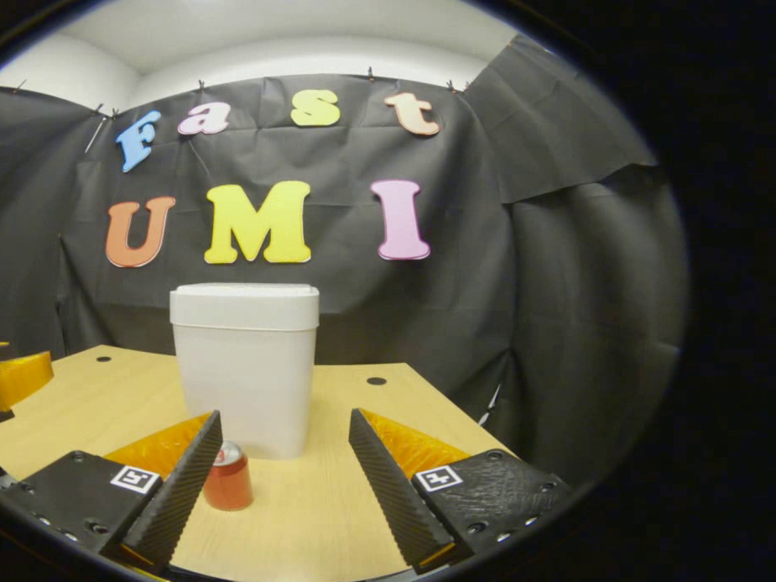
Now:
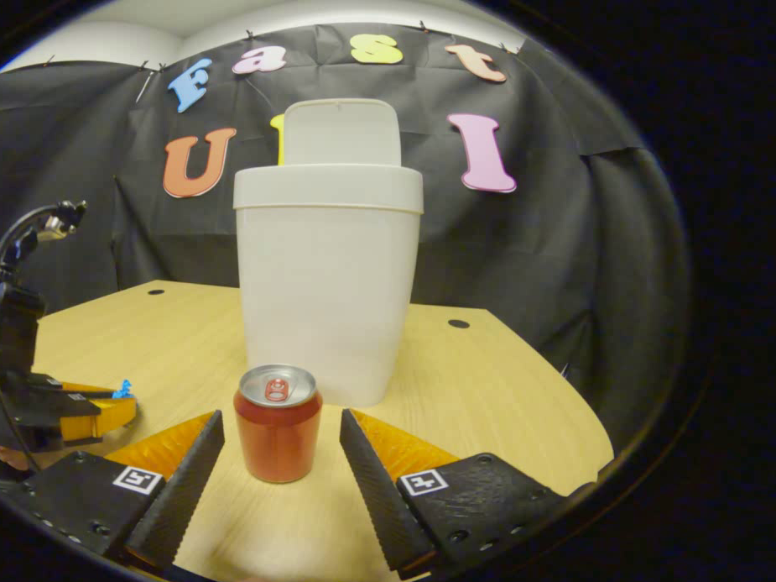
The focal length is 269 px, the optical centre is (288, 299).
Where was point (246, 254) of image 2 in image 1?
[184, 360]
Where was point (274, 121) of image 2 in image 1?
[210, 193]
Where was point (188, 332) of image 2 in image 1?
[138, 403]
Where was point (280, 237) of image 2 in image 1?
[208, 350]
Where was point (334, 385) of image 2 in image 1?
[259, 447]
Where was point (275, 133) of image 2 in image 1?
[211, 206]
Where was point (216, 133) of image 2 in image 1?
[156, 201]
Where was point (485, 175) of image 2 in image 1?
[400, 245]
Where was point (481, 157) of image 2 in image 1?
[399, 226]
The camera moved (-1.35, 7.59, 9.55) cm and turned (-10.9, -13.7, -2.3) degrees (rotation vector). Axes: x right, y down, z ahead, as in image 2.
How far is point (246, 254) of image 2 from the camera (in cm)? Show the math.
In image 1: (184, 360)
Lens distortion: too large to triangulate
Depth by eye ~ 27.8 cm
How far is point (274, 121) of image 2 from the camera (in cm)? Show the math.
In image 1: (210, 193)
Lens distortion: too large to triangulate
Depth by eye ~ 68.8 cm
